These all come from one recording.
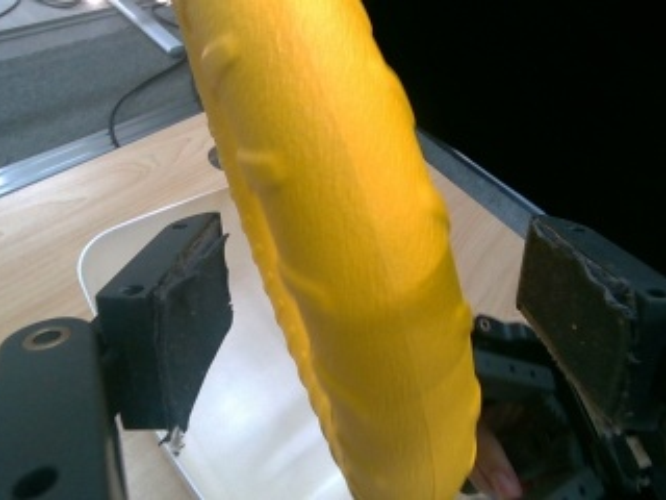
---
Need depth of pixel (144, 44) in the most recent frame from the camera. 1.72 m
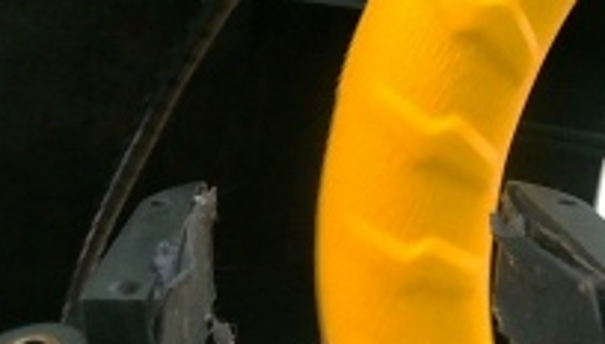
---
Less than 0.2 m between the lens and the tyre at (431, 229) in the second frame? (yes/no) Yes
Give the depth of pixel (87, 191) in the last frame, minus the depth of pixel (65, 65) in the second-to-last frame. -0.44 m
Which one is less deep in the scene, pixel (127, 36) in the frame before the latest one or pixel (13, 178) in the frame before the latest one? Pixel (13, 178) in the frame before the latest one
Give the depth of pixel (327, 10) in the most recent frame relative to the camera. 1.28 m
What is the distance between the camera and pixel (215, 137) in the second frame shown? 1.21 m
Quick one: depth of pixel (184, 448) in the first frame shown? 0.39 m
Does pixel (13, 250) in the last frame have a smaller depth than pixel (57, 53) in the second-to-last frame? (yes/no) Yes
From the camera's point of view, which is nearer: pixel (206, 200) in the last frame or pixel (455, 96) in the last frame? Pixel (455, 96) in the last frame
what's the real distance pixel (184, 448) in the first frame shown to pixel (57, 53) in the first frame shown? 1.68 m
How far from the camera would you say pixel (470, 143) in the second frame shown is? 0.07 m
